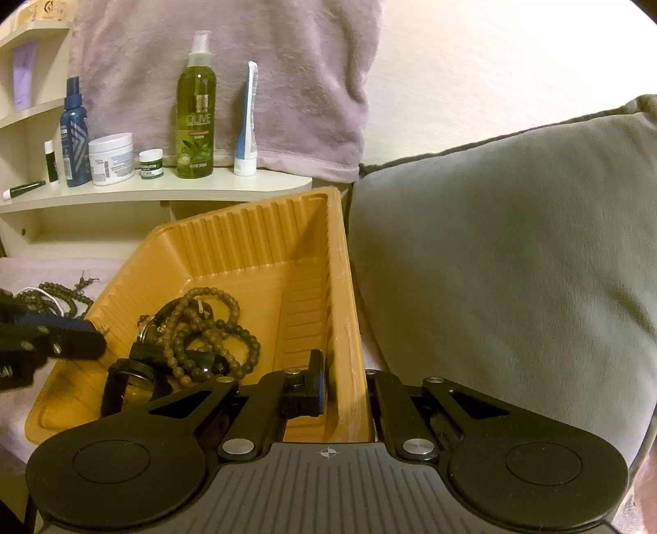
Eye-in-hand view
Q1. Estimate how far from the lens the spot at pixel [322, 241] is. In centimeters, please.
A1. 30.2 centimeters

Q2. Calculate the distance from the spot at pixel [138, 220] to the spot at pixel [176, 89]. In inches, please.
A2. 8.1 inches

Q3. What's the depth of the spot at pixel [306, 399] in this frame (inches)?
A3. 3.3 inches

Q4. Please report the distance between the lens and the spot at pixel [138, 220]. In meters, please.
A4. 0.399 meters

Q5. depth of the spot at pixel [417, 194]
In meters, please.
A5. 0.251 meters

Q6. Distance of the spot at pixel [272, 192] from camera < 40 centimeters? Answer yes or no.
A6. Yes

